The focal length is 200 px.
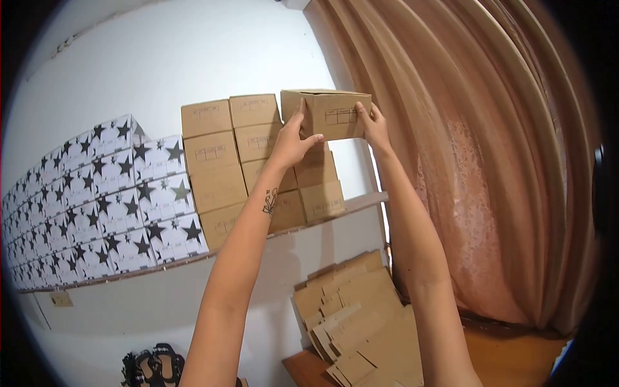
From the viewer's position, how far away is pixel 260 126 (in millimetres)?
515

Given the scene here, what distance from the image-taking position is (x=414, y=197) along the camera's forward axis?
0.28 metres

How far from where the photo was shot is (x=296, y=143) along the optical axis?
336 mm

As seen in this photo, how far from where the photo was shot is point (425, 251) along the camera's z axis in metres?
0.23

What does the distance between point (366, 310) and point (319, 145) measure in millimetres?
774

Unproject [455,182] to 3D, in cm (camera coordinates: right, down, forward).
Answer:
(55.1, -4.1, 56.8)

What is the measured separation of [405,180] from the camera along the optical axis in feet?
0.98

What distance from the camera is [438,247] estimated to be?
8.71 inches

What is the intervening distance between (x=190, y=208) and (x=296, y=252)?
0.53 m

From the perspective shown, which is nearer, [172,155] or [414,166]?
[172,155]

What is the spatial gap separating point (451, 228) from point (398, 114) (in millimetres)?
514

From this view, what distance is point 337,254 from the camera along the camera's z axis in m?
0.93

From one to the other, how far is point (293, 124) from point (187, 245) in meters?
0.38

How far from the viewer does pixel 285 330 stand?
78.5 cm

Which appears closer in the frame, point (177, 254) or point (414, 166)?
point (177, 254)

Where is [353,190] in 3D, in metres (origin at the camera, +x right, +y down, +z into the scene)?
(0.256, -0.018, 1.001)

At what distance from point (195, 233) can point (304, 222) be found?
0.976ft

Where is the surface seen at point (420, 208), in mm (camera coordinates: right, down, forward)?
(179, 22, 267)

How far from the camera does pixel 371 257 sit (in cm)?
97.8

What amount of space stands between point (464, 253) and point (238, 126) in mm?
897
